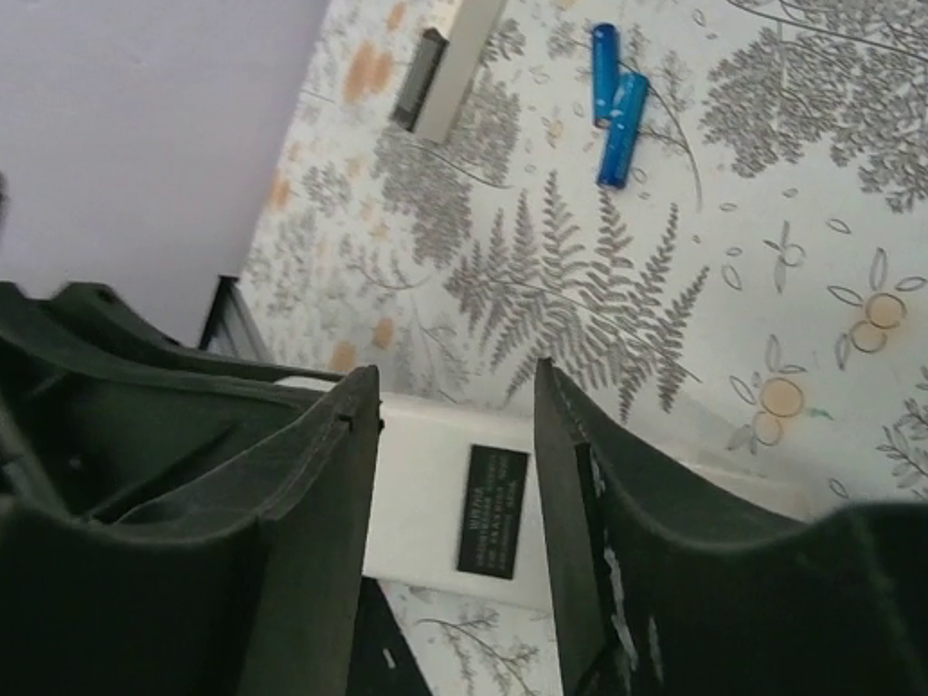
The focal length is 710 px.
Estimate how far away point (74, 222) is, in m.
0.603
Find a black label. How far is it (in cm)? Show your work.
Location: (495, 481)
Edges: (484, 574), (500, 447)
Size in pixels = √((500 − 484)² + (574 − 447)²) = 128 px
Physical size ≈ 3.6 cm
Distance from the camera = focal length × physical size ÷ size in pixels = 710 × 3.6 ÷ 128 = 20.0 cm
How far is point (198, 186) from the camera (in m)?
0.635
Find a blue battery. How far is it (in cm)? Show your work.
Location: (632, 87)
Edges: (610, 186), (636, 73)
Size in pixels = √((636 − 610)² + (186 − 73)²) = 116 px
Physical size ≈ 4.3 cm
Distance from the camera = focal length × physical size ÷ size in pixels = 710 × 4.3 ÷ 116 = 26.3 cm
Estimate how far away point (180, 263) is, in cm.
65.7
